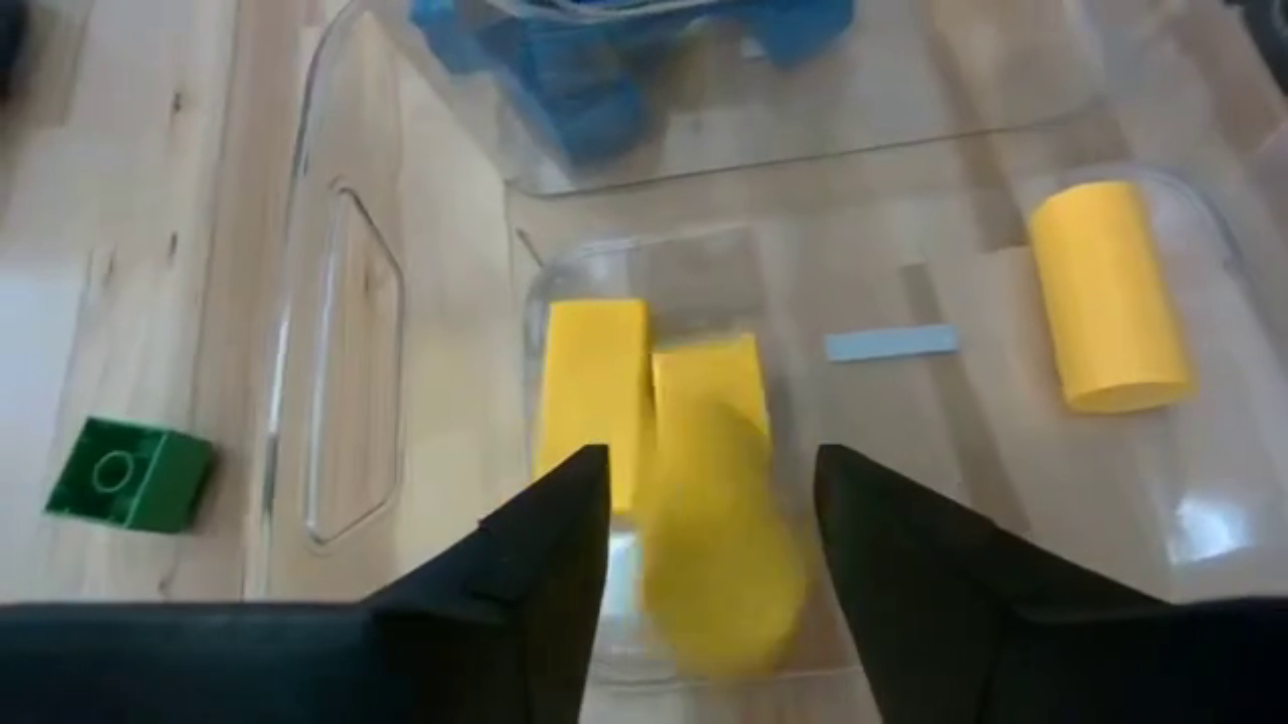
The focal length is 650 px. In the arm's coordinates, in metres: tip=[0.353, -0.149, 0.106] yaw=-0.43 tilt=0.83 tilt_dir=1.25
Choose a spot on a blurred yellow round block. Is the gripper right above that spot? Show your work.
Blurred yellow round block: at (717, 544)
Going straight down, the gripper lands at: (719, 553)
Offset right in the image ~ -0.001 m
Offset up in the image ~ 0.003 m
Image right, in the arm's axes = (cos(yaw), sin(yaw)) = (cos(-0.43), sin(-0.43)) = (0.909, -0.417)
Image up, in the arm's axes = (-sin(yaw), cos(yaw)) = (0.417, 0.909)
Move = offset right * image right + offset up * image up = -0.001 * (0.909, -0.417) + 0.003 * (0.417, 0.909) = (0.000, 0.003) m
New position = tip + move = (0.353, -0.149) + (0.000, 0.003) = (0.353, -0.146) m
Length of the move = sqrt(0.000**2 + 0.003**2) = 0.003 m
Lined up (within 0.02 m)? 0.003 < 0.02, so yes
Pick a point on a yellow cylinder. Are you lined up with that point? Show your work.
Yellow cylinder: at (1105, 292)
Going straight down, the gripper lands at: (719, 553)
Offset right in the image ~ 0.113 m
Offset up in the image ~ 0.070 m
Image right, in the arm's axes = (cos(yaw), sin(yaw)) = (cos(-0.43), sin(-0.43)) = (0.909, -0.417)
Image up, in the arm's axes = (-sin(yaw), cos(yaw)) = (0.417, 0.909)
Move = offset right * image right + offset up * image up = 0.113 * (0.909, -0.417) + 0.070 * (0.417, 0.909) = (0.132, 0.017) m
New position = tip + move = (0.353, -0.149) + (0.132, 0.017) = (0.485, -0.132) m
Length of the move = sqrt(0.132**2 + 0.017**2) = 0.133 m
Lined up (within 0.02 m)? 0.133 >= 0.02, so no
